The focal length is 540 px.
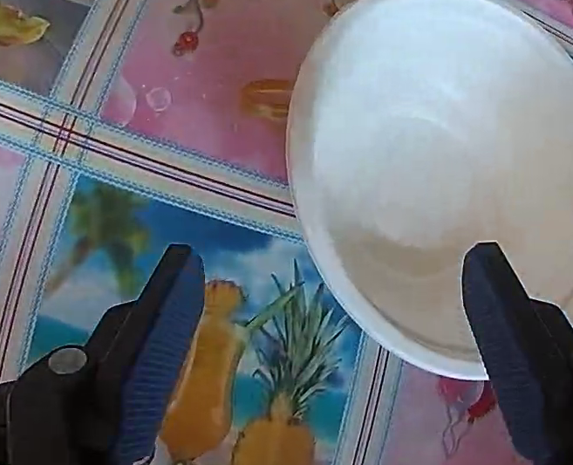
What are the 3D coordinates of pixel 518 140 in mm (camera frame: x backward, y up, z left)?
(-225, 39, -105)

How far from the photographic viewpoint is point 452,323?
196 millimetres

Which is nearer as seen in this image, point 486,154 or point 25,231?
point 25,231

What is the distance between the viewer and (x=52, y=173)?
19.0 cm

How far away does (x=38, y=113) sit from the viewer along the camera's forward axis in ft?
0.623

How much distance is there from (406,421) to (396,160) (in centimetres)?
11.4

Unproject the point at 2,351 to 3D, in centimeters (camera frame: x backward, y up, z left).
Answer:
(-17.8, -4.9, 10.5)

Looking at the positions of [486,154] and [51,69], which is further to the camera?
[486,154]

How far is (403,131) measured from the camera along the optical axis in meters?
0.232

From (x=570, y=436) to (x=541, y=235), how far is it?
16.7cm

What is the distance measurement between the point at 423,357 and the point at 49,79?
0.555ft

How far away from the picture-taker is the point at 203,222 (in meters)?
0.205

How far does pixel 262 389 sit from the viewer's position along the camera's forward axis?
0.203m

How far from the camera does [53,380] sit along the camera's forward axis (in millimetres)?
78

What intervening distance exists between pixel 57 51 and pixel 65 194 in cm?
5.8

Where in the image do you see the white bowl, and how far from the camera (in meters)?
(446,171), 0.236 meters

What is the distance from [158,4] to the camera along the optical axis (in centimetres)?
20.9
